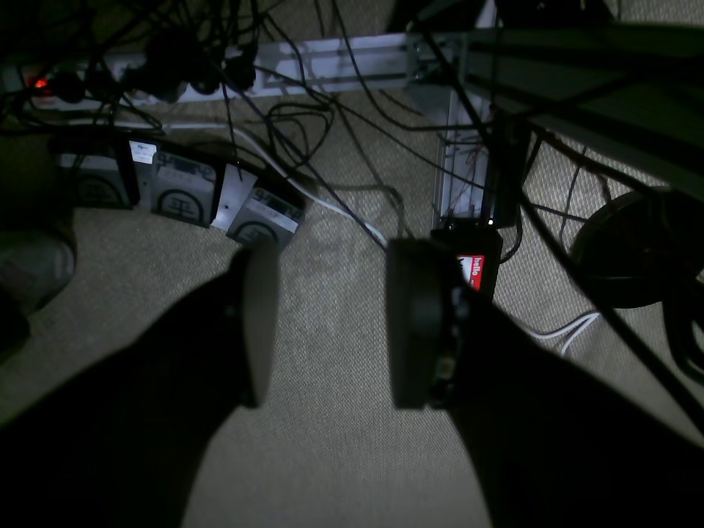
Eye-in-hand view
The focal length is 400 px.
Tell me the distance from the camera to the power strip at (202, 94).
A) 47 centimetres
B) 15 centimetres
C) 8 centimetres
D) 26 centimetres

A

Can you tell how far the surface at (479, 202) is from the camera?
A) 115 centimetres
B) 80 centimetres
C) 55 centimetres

C

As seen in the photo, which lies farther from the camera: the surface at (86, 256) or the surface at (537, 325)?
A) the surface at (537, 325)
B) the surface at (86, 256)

A

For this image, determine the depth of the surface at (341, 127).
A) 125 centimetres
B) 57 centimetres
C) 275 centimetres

B

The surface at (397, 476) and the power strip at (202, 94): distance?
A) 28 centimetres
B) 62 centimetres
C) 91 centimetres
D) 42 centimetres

C

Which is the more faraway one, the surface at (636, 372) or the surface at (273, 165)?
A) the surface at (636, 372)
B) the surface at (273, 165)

A

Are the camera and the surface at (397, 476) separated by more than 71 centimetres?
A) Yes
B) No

A

